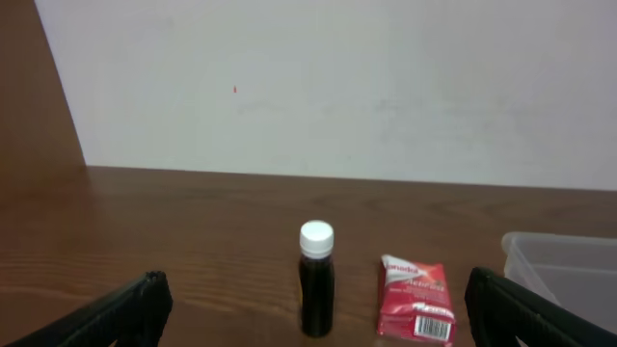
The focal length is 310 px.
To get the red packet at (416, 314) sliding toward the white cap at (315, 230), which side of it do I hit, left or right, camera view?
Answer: Right
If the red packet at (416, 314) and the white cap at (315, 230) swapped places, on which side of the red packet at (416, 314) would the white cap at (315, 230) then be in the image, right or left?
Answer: Right
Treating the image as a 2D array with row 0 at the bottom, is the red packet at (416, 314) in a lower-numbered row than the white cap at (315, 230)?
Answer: Yes
